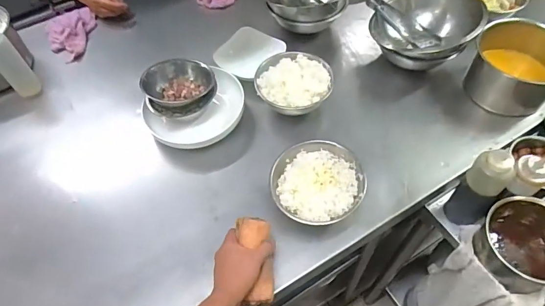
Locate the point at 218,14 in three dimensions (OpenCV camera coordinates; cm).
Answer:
(-15.4, -39.7, 111.1)

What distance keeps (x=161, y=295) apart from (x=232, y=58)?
55.5 cm

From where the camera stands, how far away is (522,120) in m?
0.870

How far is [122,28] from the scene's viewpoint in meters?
1.107

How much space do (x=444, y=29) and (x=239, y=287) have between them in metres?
0.748

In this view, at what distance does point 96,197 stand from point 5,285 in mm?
215

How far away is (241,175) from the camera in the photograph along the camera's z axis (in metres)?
0.812

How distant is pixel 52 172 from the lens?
832mm

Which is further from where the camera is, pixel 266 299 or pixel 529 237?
pixel 529 237

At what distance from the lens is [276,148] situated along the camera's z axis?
0.856m

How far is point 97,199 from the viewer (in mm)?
792

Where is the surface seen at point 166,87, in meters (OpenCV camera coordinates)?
(-0.239, -0.148, 0.874)

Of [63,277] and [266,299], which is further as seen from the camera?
[63,277]

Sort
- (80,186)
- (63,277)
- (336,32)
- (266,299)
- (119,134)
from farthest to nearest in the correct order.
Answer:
(336,32), (119,134), (80,186), (63,277), (266,299)

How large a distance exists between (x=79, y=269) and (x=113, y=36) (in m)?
0.658

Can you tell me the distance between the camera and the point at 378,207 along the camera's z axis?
2.434 feet

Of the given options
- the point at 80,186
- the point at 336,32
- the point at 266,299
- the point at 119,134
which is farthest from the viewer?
the point at 336,32

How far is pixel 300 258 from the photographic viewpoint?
0.725 metres

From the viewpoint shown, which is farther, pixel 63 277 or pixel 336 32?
pixel 336 32

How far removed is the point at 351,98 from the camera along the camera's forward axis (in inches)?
35.92

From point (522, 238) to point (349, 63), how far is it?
56.1 centimetres

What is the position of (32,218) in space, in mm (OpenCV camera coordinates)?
(-483, 131, 779)

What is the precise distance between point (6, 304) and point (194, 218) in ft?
1.181
